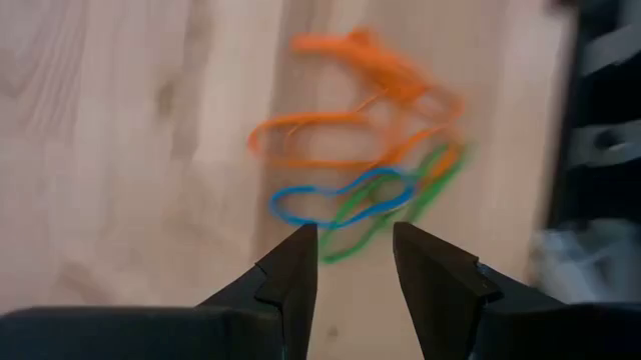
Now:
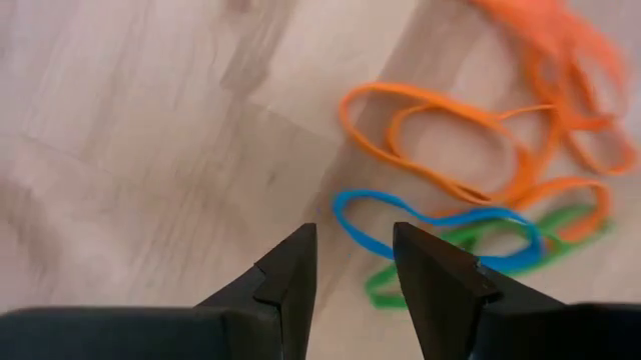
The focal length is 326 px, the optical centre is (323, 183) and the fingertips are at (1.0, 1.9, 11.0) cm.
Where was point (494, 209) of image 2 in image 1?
[376, 169]
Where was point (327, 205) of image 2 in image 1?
[266, 208]
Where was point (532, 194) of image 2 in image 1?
[402, 149]
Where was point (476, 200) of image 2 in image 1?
[363, 168]
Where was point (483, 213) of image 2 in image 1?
[371, 174]
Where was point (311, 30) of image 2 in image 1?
[216, 104]
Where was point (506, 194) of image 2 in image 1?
[382, 156]
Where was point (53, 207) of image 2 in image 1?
[97, 268]
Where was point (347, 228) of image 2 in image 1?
[284, 218]
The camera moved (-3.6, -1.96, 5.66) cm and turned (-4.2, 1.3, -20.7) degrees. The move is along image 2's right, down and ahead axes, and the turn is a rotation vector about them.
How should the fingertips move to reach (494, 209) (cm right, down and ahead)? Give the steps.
Match in image 1: (376, 169)
Lens distortion: small
Without the rotation = (376, 169) rotated by (4.2, -1.3, 20.7) degrees = (375, 164)
Shift in x = 375 − 494 = -119 px
Pixels from centre = 375 − 323 = 52 px
Depth = (focal length × move right − pixels from centre × move ahead) / shift = (326 × (-3.6) − 52 × 5.66) / (-119) = (-1173.6 − 294.32) / (-119) = -1467.92 / (-119) = 12.3 cm
Right of the camera = (x − centre x) × depth / focal length = (494 − 323) × 12.3 / 326 = 6.5 cm
Down from the camera = (y − centre y) × depth / focal length = (209 − 183) × 12.3 / 326 = 1.0 cm
Offset = (right, down, depth) − fingertips = (6.5, 1.0, 12.3) − (1.0, 1.9, 11.0) = (5.5, -0.9, 1.3) cm
Is that point where the fingertips would close? no
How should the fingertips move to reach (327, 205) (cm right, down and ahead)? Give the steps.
Match in image 1: (266, 208)
Lens distortion: small
Without the rotation = (266, 208) rotated by (4.2, -1.3, 20.7) degrees = (258, 161)
Shift in x = 258 − 327 = -69 px
Pixels from centre = 258 − 323 = -65 px
Depth = (focal length × move right − pixels from centre × move ahead) / shift = (326 × (-3.6) − (-65) × 5.66) / (-69) = (-1173.6 − (-367.9)) / (-69) = -805.7 / (-69) = 11.7 cm
Right of the camera = (x − centre x) × depth / focal length = (327 − 323) × 11.7 / 326 = 0.1 cm
Down from the camera = (y − centre y) × depth / focal length = (205 − 183) × 11.7 / 326 = 0.8 cm
Offset = (right, down, depth) − fingertips = (0.1, 0.8, 11.7) − (1.0, 1.9, 11.0) = (-0.9, -1.1, 0.7) cm
Is that point where the fingertips would close? maybe
